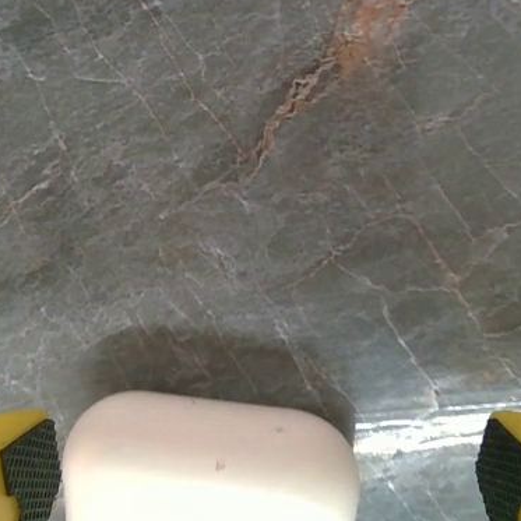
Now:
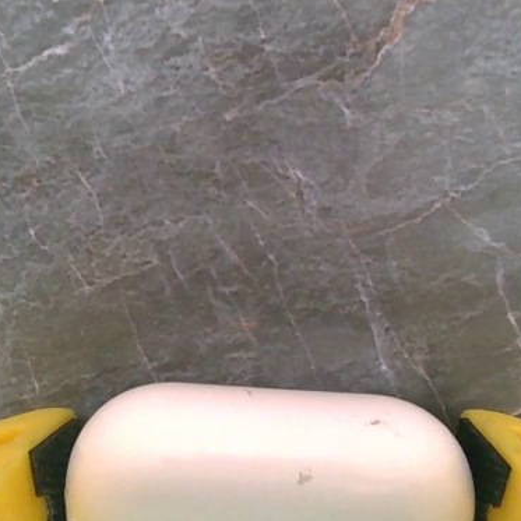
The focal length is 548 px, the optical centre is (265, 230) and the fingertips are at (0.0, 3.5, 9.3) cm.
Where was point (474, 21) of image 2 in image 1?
[325, 126]
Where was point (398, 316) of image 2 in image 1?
[312, 348]
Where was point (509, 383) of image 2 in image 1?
[411, 393]
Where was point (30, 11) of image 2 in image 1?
[20, 162]
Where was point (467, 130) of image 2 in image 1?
[336, 205]
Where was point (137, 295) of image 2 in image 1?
[120, 348]
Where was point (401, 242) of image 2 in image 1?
[303, 292]
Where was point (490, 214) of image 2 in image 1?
[368, 264]
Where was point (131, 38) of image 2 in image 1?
[88, 171]
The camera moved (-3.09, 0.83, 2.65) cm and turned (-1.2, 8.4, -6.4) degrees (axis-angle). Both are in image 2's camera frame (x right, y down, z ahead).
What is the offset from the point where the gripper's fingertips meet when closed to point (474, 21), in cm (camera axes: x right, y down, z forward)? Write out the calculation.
Match in image 1: (325, 126)
Lens distortion: small
Corrected for the turn = (325, 126) rotated by (1.2, -8.4, 6.4) degrees = (256, 118)
Shift in x = 256 - 474 = -218 px
Pixels from centre = 256 - 265 = -9 px
Depth = (focal length × move right - pixels from centre × move ahead) / shift = (548 × (-3.09) - (-9) × 2.65) / (-218) = (-1693.32 - (-23.85)) / (-218) = -1669.47 / (-218) = 7.7 cm
Right of the camera = (x - centre x) × depth / focal length = (474 - 265) × 7.7 / 548 = 2.9 cm
Down from the camera = (y - centre y) × depth / focal length = (21 - 230) × 7.7 / 548 = -2.9 cm
From the fingertips = (right, down, depth) - fingertips = (2.9, -2.9, 7.7) - (0.0, 3.5, 9.3) = (2.9, -6.4, -1.6) cm
Between the fingers? no
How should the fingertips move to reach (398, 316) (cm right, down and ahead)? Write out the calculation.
Match in image 1: (312, 348)
Lens distortion: small
Corrected for the turn = (312, 348) rotated by (1.2, -8.4, 6.4) degrees = (219, 336)
Shift in x = 219 - 398 = -179 px
Pixels from centre = 219 - 265 = -46 px
Depth = (focal length × move right - pixels from centre × move ahead) / shift = (548 × (-3.09) - (-46) × 2.65) / (-179) = (-1693.32 - (-121.9)) / (-179) = -1571.42 / (-179) = 8.8 cm
Right of the camera = (x - centre x) × depth / focal length = (398 - 265) × 8.8 / 548 = 2.1 cm
Down from the camera = (y - centre y) × depth / focal length = (316 - 230) × 8.8 / 548 = 1.4 cm
From the fingertips = (right, down, depth) - fingertips = (2.1, 1.4, 8.8) - (0.0, 3.5, 9.3) = (2.1, -2.1, -0.5) cm
Between the fingers? no
